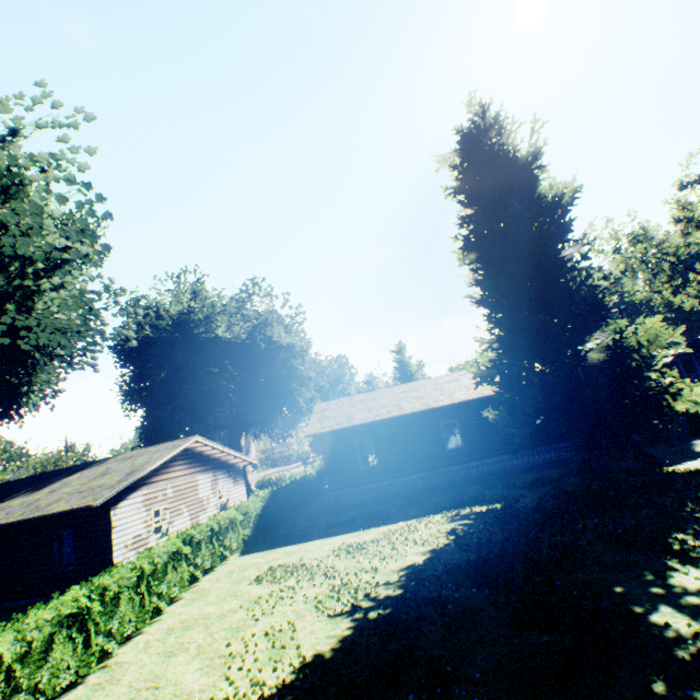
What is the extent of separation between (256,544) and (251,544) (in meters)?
0.42

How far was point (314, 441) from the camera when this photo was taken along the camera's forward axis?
79188 millimetres

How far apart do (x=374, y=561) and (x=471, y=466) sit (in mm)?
10587

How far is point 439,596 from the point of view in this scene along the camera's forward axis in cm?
804

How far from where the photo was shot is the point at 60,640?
7.48 m

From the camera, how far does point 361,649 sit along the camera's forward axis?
684 cm

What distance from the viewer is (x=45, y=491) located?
691 inches

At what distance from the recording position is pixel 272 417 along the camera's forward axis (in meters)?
40.2

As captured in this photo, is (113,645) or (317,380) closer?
(113,645)

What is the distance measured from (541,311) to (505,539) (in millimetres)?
10945

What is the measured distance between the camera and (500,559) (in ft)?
30.4

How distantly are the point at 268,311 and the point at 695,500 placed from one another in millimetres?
33184

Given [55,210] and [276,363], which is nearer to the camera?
[55,210]

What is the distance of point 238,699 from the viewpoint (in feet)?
20.2

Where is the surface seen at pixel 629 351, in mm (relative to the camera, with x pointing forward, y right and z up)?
(14109, 11265, -66)

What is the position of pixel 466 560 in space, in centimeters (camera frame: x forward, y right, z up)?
(965, 321, -580)

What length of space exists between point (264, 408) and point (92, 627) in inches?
1260

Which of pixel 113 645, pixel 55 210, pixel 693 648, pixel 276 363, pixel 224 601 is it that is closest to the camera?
pixel 693 648

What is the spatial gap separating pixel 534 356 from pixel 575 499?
639 cm

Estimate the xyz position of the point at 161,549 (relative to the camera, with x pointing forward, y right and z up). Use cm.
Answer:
(1120, -604, -639)

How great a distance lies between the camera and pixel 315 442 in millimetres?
79312

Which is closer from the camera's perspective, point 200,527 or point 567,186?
point 200,527

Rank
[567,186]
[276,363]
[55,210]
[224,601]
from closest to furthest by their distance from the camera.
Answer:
1. [224,601]
2. [55,210]
3. [567,186]
4. [276,363]
